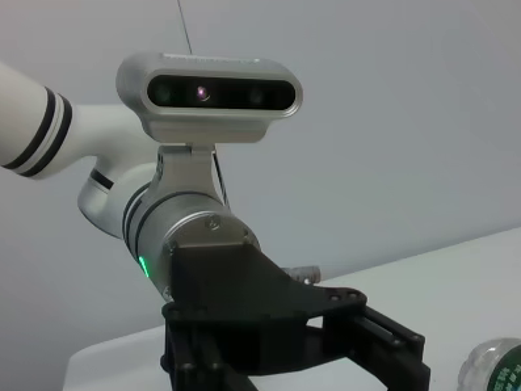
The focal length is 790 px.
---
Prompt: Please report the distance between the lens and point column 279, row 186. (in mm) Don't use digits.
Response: Eight hundred sixty-six millimetres

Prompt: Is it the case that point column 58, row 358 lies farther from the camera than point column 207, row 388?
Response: Yes

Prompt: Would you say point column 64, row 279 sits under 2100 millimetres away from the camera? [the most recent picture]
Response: Yes

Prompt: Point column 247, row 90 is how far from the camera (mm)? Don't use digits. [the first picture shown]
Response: Three hundred eighty-one millimetres

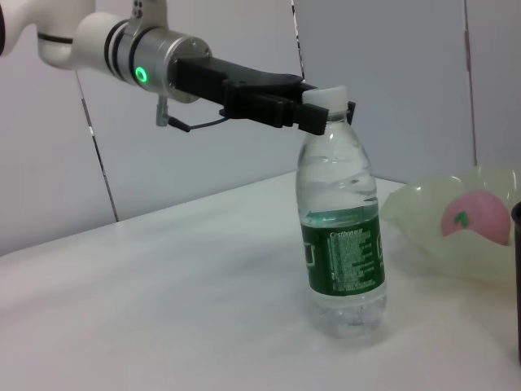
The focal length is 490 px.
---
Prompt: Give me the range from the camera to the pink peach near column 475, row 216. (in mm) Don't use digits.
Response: Four hundred eighty-eight millimetres

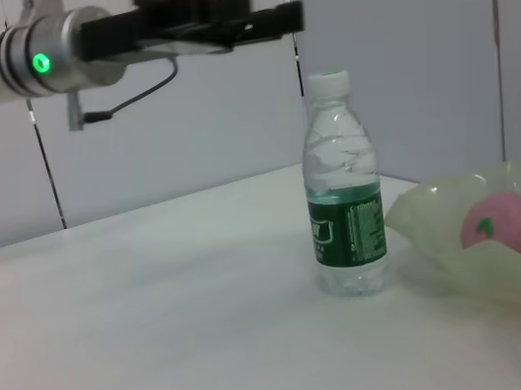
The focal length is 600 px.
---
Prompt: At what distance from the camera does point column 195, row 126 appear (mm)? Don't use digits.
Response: Nine hundred three millimetres

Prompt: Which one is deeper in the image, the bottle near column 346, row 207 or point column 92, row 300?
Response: Point column 92, row 300

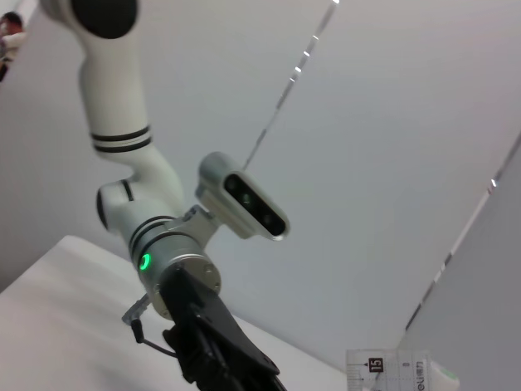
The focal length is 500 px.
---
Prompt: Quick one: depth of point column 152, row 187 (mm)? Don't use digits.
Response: Five hundred eight millimetres

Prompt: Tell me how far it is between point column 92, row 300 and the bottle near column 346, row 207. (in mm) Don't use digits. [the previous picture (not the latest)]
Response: Two hundred seventy-two millimetres

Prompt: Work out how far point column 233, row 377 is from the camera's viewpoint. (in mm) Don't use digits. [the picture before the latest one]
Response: Four hundred four millimetres

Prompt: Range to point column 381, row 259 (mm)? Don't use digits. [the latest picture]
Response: Eight hundred ninety-seven millimetres

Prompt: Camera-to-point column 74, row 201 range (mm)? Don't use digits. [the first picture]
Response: Eight hundred thirty-four millimetres

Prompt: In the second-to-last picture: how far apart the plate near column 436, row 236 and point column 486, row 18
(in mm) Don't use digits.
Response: Two hundred thirty-three millimetres

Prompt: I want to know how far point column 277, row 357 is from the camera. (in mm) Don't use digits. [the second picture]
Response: Three hundred eighty-seven millimetres

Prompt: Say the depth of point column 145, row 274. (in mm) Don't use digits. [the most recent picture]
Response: Four hundred thirteen millimetres

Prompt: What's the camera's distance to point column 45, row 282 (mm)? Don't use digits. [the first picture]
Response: Eight hundred forty-one millimetres

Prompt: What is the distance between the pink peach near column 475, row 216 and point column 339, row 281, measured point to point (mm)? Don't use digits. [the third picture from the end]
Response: One hundred ninety-two millimetres

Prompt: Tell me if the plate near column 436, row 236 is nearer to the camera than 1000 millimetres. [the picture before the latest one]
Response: Yes

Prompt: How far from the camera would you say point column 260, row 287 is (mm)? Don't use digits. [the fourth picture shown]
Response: Eight hundred eighty-eight millimetres

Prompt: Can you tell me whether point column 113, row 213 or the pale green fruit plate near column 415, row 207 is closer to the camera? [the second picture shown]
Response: The pale green fruit plate near column 415, row 207

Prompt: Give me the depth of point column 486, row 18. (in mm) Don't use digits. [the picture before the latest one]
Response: Six hundred one millimetres

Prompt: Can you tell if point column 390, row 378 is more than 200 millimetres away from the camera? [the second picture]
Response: Yes

